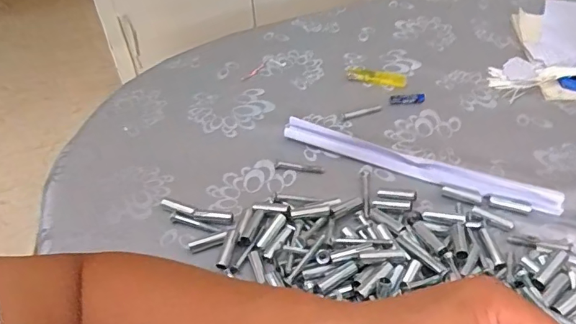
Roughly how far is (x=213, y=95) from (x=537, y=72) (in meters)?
0.418

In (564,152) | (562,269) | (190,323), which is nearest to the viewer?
(190,323)

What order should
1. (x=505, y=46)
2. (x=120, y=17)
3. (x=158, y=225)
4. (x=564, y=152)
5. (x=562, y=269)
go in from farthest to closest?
(x=120, y=17) > (x=505, y=46) > (x=564, y=152) > (x=158, y=225) > (x=562, y=269)

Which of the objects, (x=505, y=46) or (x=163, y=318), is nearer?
(x=163, y=318)

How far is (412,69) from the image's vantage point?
633 mm

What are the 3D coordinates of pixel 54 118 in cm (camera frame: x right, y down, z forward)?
(-85.0, -15.9, 171.3)

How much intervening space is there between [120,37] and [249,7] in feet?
1.139

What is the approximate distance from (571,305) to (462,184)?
15.8cm

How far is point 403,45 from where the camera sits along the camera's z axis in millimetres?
671

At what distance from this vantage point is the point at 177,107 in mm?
599

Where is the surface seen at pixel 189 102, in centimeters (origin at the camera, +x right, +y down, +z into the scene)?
(-12.6, -7.6, 60.1)

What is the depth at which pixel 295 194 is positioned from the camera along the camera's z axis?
49.9 centimetres

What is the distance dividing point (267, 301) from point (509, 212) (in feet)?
0.970

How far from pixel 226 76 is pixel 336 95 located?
0.152 metres

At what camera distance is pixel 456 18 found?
724mm

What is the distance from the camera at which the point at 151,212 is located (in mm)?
489

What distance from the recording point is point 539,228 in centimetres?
45.6

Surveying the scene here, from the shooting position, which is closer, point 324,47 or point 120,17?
point 324,47

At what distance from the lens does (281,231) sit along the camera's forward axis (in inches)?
17.90

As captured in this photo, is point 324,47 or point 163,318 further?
point 324,47

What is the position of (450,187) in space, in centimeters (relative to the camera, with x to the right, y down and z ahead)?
(17.0, 2.6, 49.2)

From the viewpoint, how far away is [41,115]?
171.1 cm

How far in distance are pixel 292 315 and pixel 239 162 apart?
275 mm
